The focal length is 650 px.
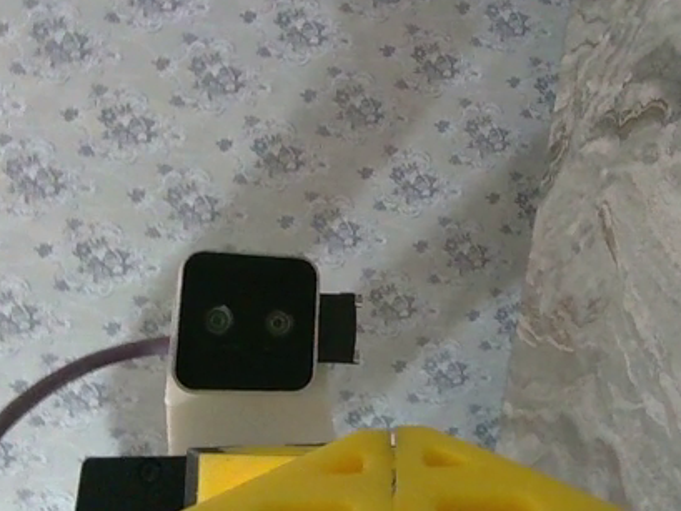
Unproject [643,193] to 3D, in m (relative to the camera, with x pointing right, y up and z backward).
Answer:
(0.199, 0.040, -0.411)

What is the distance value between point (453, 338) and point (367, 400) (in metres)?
0.10

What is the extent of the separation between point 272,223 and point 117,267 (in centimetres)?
13.7

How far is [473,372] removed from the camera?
0.64 m

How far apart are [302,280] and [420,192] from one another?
42.6 cm

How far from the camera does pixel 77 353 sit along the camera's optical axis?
0.58 metres

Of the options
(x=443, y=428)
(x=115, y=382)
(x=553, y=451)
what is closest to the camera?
(x=553, y=451)

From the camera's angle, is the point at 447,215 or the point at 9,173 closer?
the point at 9,173

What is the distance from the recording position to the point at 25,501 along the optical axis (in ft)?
1.90

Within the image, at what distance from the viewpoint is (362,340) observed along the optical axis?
2.030ft

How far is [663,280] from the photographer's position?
382 millimetres

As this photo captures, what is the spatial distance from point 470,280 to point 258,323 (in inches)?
17.96

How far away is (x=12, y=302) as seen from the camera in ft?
1.85

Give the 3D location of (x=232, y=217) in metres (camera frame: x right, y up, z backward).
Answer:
(-0.096, 0.035, -0.590)

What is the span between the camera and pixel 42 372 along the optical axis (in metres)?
0.57

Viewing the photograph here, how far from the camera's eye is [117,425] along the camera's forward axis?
1.916 feet

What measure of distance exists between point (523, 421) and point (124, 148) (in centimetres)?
40.7

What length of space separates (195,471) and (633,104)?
40.8 centimetres

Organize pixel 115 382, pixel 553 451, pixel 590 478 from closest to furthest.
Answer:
1. pixel 590 478
2. pixel 553 451
3. pixel 115 382

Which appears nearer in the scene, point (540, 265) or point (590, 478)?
point (590, 478)

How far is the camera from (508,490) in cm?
7.2

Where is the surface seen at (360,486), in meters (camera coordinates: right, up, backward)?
(0.002, -0.026, -0.075)
